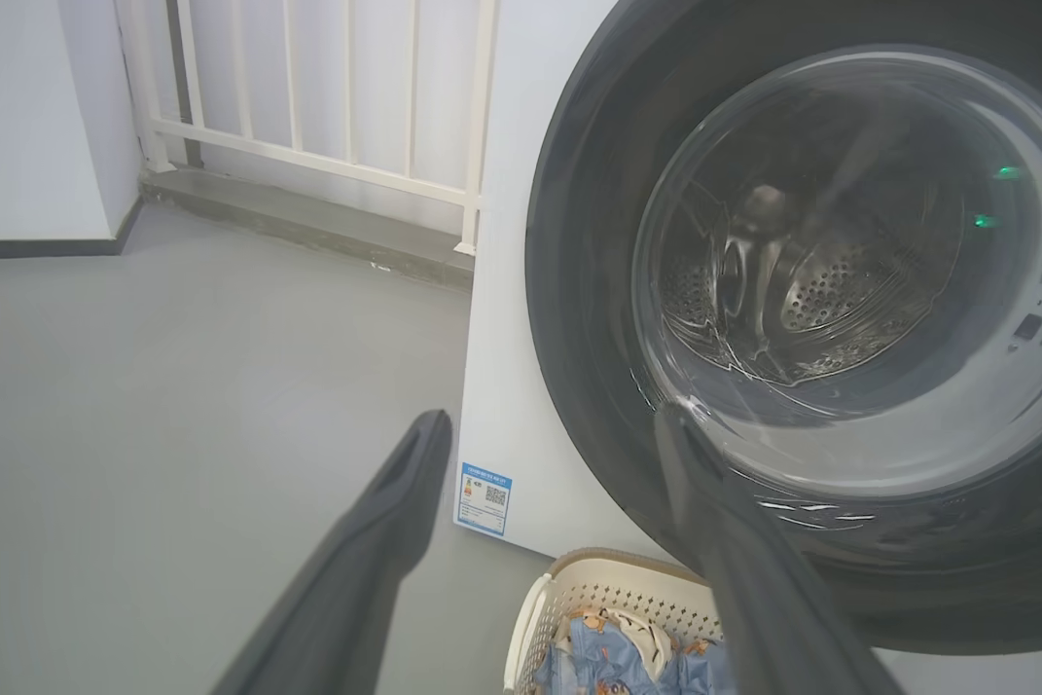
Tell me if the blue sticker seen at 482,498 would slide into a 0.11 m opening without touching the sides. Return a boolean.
true
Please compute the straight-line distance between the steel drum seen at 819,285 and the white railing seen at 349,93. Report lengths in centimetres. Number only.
135.4
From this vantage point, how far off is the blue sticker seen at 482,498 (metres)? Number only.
0.621
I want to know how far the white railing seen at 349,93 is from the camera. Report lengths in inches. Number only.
50.6
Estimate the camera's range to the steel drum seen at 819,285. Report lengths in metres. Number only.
0.444
